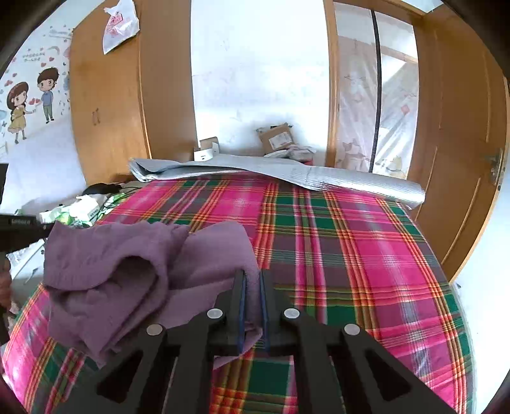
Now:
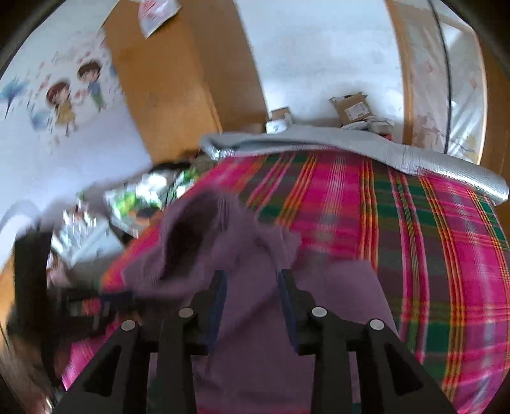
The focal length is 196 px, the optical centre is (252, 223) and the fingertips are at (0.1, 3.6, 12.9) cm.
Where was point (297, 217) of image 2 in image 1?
[202, 227]
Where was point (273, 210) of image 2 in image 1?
[183, 222]
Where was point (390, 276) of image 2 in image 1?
[283, 269]
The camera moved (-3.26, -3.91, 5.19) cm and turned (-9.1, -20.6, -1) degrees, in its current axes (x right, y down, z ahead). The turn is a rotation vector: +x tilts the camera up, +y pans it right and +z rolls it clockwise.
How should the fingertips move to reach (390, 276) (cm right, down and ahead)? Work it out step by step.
Match in image 1: (283, 269)
Lens distortion: too large to triangulate
Depth by eye ≈ 18.6 cm
Right of the camera ≈ 16.5 cm
Down from the camera ≈ 6.4 cm
From the fingertips = (right, down, depth) - fingertips = (16.5, 6.4, 18.6) - (0.1, 3.6, 12.9) = (16.4, 2.8, 5.7) cm
Between the fingers? no
